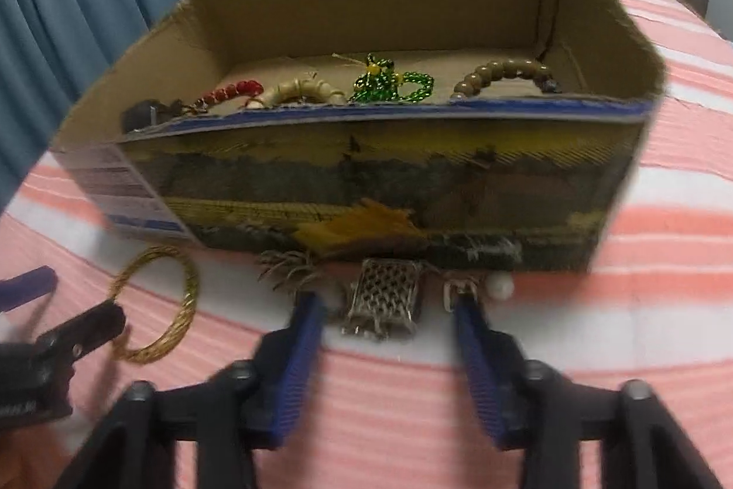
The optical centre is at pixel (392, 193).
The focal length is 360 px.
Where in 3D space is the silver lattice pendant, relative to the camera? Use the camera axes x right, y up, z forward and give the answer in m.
(0.000, -0.038, 0.135)
